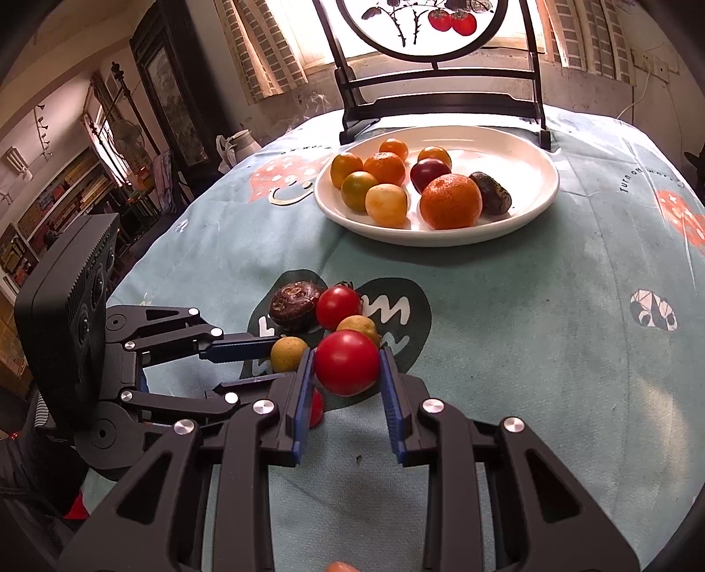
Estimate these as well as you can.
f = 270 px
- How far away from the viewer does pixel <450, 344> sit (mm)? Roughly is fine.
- 152 millimeters
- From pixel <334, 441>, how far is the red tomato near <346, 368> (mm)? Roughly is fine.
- 61 millimeters
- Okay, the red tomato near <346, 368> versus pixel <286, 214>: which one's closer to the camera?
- the red tomato near <346, 368>
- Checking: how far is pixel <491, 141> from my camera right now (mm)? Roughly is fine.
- 275 millimeters
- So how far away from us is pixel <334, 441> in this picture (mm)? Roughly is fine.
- 136 millimeters
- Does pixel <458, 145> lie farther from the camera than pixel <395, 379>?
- yes
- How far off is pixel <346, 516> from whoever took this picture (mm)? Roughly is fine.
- 104 millimeters
